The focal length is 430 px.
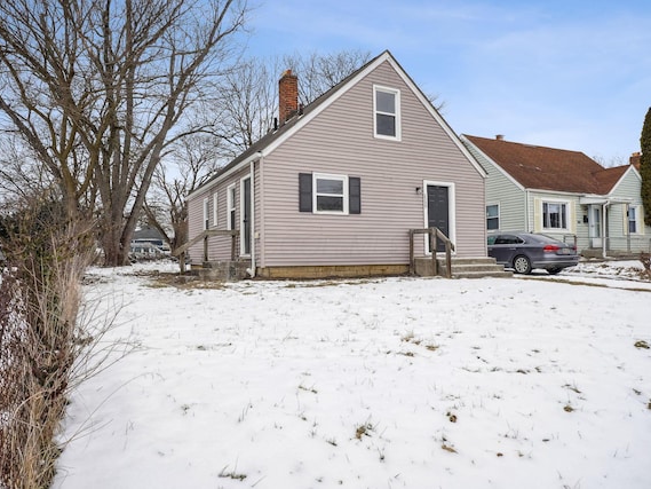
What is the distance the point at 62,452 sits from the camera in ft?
8.92

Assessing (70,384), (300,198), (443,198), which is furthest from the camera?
(443,198)

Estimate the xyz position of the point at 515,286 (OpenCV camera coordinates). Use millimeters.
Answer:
(4271, 950, 9634)

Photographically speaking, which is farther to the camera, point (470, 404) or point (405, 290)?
point (405, 290)

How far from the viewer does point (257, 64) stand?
29099 millimetres

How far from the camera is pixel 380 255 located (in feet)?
41.7

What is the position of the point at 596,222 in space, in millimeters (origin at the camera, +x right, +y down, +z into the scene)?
(14288, -1149, 22511)

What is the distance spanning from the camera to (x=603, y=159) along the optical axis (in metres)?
54.9

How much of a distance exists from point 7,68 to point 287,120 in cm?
1003

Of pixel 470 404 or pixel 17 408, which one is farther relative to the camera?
pixel 470 404

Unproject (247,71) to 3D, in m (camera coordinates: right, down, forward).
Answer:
(-5.20, -11.56, 28.91)

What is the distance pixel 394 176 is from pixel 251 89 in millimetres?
20076

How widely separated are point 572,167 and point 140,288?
24457 mm

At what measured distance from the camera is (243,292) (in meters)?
8.78

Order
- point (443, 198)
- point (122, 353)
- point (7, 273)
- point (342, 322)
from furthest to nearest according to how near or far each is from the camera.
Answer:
point (443, 198)
point (342, 322)
point (122, 353)
point (7, 273)

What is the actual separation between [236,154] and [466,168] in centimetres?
2118

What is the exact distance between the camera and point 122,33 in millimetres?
16599

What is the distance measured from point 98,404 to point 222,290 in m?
6.02

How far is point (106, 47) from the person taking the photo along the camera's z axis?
16293mm

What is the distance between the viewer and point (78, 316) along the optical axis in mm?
3311

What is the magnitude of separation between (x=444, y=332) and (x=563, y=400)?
74.5 inches

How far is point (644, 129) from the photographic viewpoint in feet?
79.8

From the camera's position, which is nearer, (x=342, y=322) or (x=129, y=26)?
(x=342, y=322)
